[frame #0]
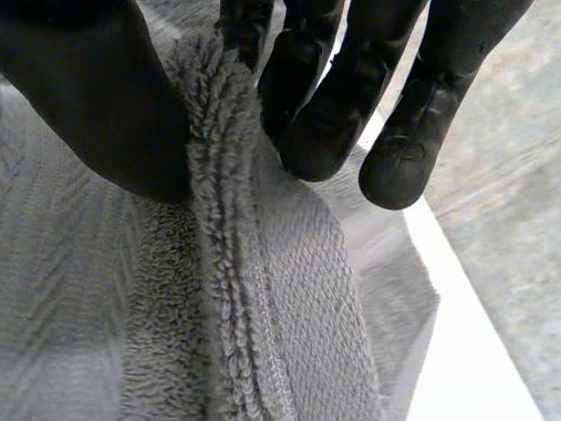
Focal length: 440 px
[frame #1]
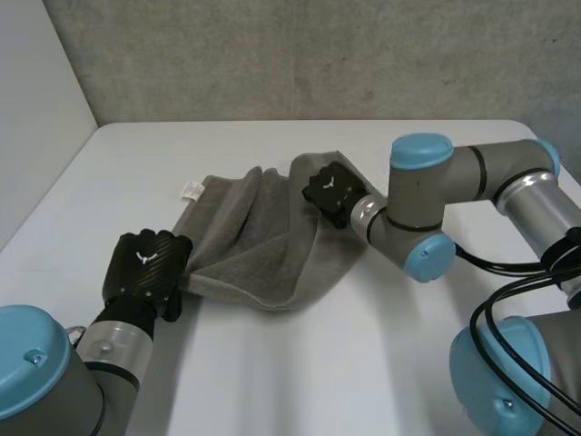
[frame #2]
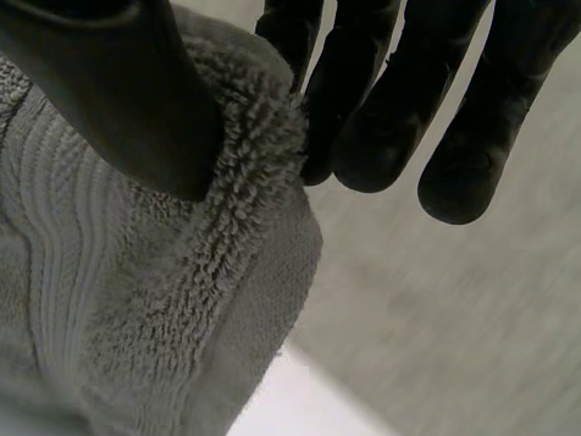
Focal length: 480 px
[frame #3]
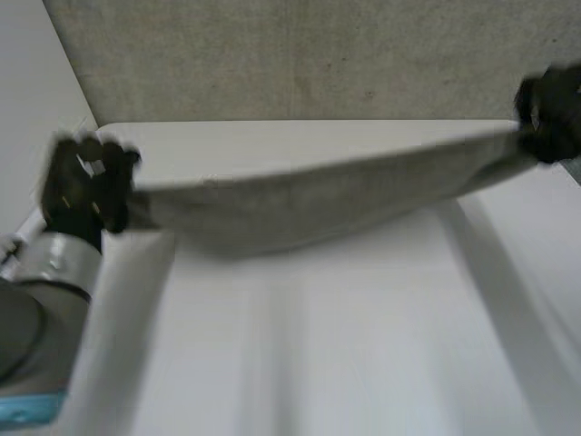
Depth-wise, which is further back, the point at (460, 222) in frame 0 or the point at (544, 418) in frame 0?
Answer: the point at (460, 222) in frame 0
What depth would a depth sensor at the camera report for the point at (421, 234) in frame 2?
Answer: 642 mm
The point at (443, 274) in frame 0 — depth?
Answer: 431 mm
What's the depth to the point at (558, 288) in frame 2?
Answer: 593 mm
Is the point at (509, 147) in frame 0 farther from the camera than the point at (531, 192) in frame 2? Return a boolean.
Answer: false
